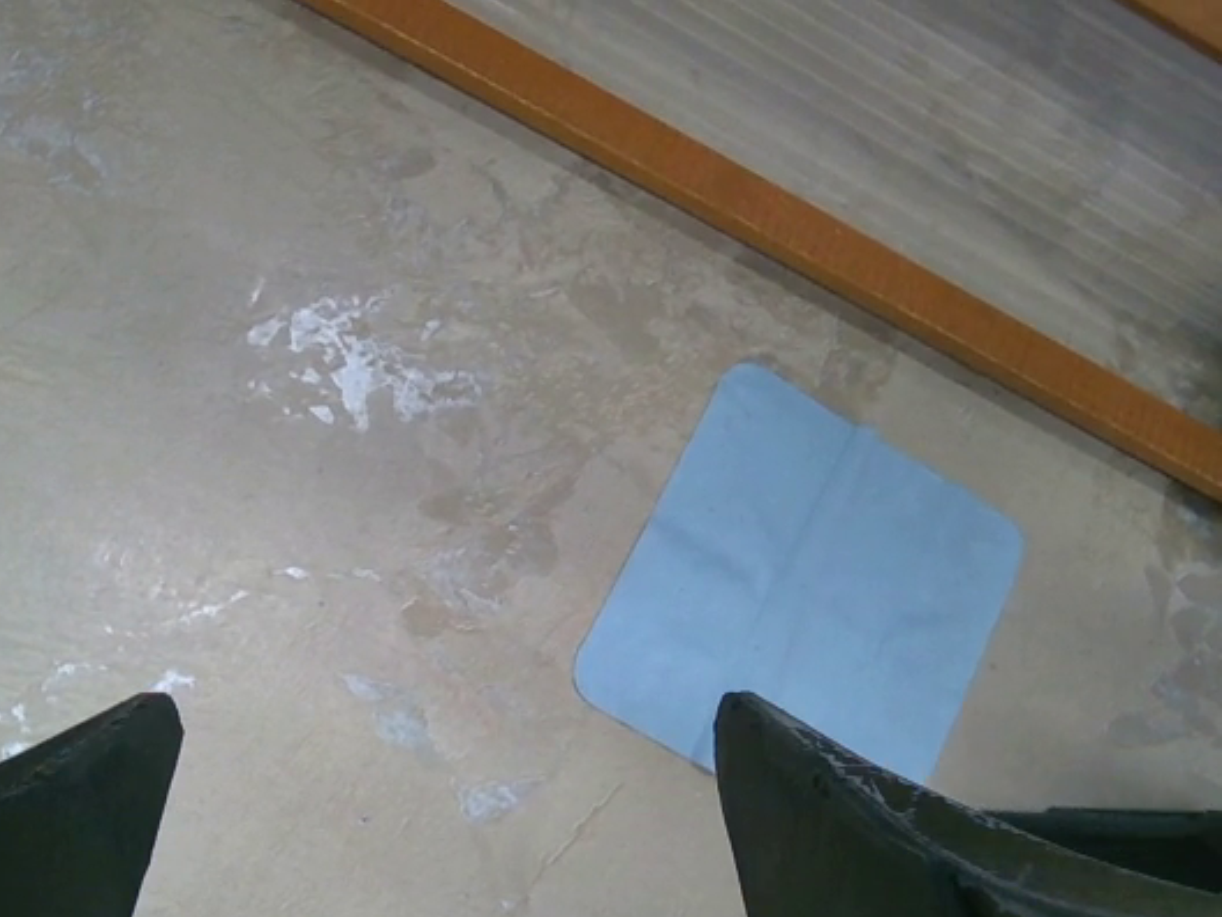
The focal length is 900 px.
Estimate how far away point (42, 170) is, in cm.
28.7
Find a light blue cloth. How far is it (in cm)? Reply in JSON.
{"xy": [808, 570], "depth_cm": 31.9}
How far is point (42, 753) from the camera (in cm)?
11.0
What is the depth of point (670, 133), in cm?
30.5
